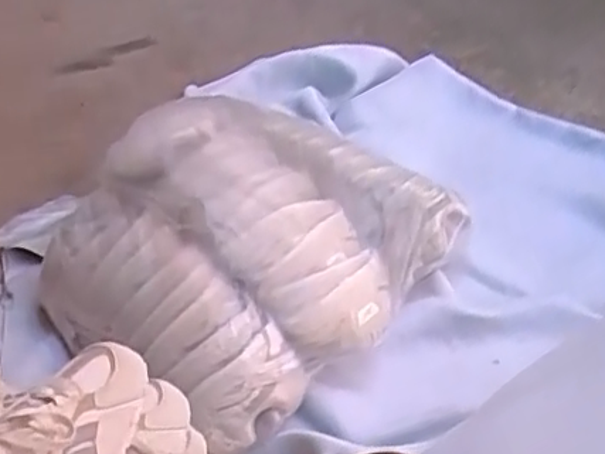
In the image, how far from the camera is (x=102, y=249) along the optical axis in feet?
3.015

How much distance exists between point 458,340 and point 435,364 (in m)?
0.040

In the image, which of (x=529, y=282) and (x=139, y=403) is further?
(x=529, y=282)

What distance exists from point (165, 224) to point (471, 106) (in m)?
0.607

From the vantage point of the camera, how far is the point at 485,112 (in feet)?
4.196

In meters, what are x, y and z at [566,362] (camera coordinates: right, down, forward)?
(0.175, 0.091, 0.539)

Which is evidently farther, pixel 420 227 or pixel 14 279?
pixel 14 279

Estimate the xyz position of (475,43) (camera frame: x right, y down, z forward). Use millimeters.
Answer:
(321, -343, 1526)

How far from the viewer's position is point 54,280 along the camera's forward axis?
0.977 meters

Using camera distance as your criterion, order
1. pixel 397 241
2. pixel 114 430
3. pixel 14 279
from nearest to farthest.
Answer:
pixel 114 430 < pixel 397 241 < pixel 14 279

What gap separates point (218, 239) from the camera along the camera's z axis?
0.838 metres

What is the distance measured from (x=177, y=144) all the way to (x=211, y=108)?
0.087 metres

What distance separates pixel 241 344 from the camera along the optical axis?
80.1 centimetres

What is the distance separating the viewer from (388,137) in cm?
122.4

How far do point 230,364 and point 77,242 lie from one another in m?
0.272

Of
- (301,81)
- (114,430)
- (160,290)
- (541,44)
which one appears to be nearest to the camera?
(114,430)

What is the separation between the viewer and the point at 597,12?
5.067 feet

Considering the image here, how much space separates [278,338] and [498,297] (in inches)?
13.16

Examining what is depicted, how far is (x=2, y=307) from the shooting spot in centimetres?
103.5

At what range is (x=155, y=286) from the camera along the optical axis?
83.9 centimetres

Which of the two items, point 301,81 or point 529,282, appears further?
point 301,81

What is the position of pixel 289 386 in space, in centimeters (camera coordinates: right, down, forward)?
(-1.3, 16.9, 82.7)

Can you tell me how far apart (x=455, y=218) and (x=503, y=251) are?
0.145 meters
